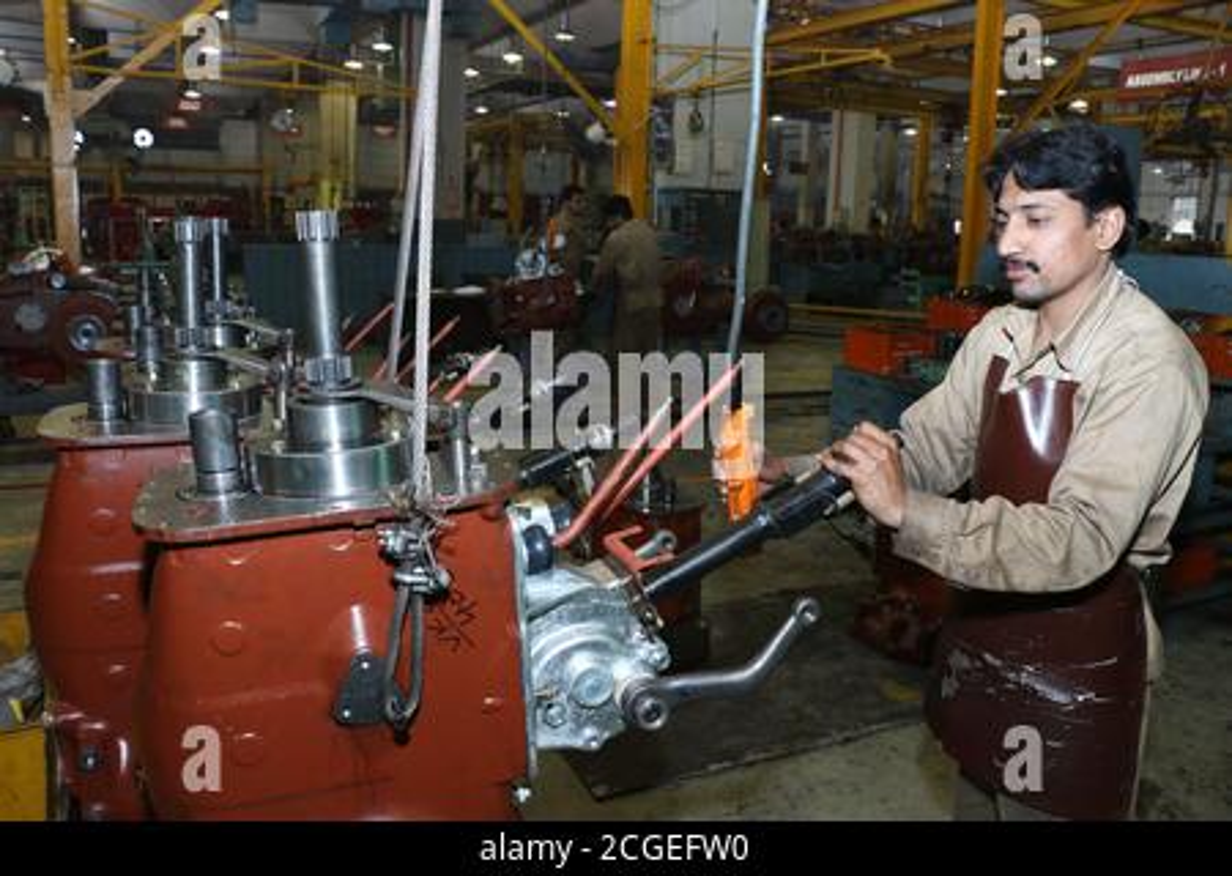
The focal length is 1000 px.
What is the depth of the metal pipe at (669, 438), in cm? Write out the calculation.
Endpoints: (740, 364), (601, 518)
Actual size ≈ 24.7 cm
Apparent size = sqrt((740 - 601)^2 + (518 - 364)^2) = 207 px
Depth = focal length * actual size / apparent size = 1000 * 24.7 / 207 = 119.3 cm
